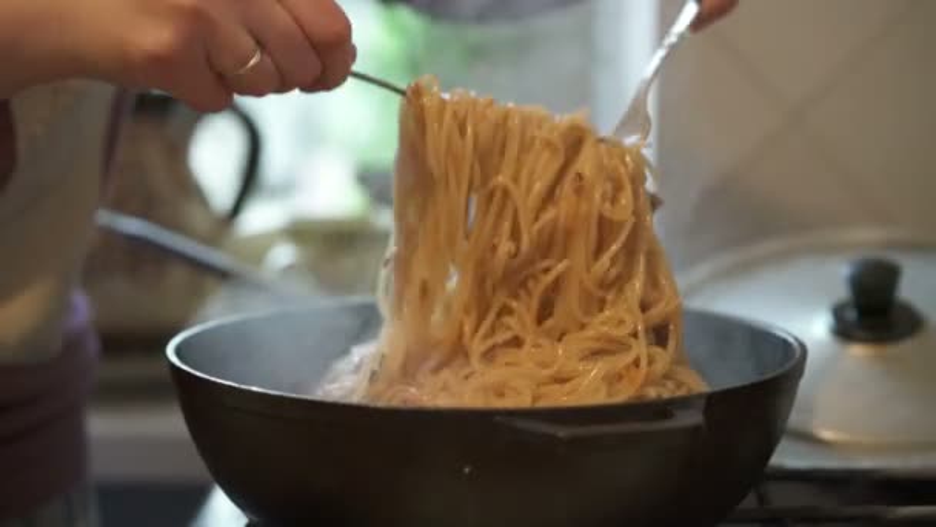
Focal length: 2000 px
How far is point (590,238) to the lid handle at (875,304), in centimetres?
18.4 centimetres
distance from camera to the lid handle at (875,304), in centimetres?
106.3 centimetres
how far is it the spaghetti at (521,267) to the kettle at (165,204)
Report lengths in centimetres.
49.7 centimetres
